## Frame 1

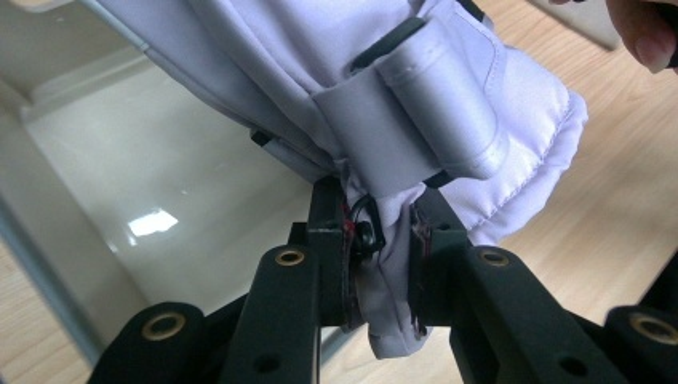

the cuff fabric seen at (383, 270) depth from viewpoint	8.9 centimeters.
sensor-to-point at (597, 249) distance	29.8 centimeters.
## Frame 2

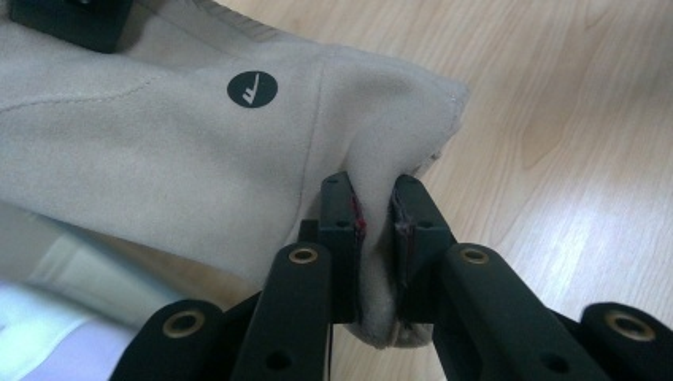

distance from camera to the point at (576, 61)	24.7 centimeters.
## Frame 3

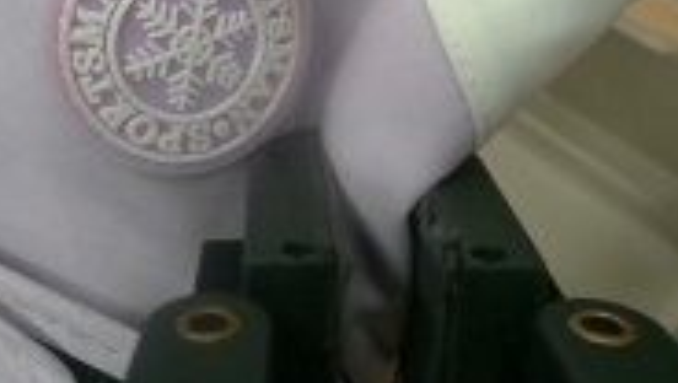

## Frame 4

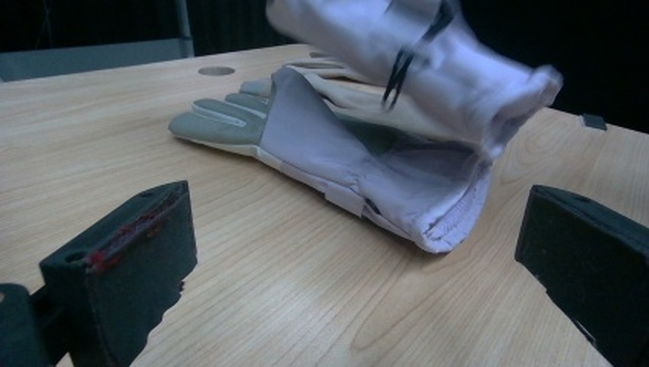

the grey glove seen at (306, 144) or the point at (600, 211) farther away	The grey glove seen at (306, 144).
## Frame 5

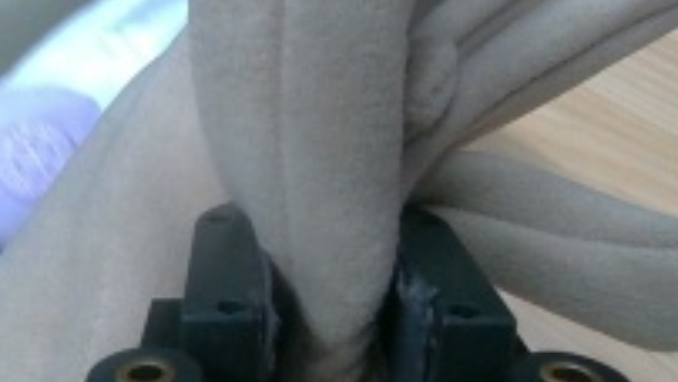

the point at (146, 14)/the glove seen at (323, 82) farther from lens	The point at (146, 14).
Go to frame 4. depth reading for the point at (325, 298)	15.7 centimeters.
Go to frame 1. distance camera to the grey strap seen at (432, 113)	6.9 centimeters.
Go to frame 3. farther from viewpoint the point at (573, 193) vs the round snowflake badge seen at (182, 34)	The point at (573, 193).
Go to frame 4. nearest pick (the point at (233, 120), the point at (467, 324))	The point at (467, 324).
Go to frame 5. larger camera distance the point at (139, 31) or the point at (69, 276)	The point at (139, 31).
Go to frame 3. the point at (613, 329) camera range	7.5 centimeters.
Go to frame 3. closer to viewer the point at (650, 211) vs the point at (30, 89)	The point at (30, 89).
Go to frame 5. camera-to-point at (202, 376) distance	6.7 centimeters.
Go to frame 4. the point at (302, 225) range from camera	20.0 centimeters.
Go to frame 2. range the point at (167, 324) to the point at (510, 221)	21.3 centimeters.
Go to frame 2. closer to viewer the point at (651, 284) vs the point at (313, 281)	The point at (313, 281).
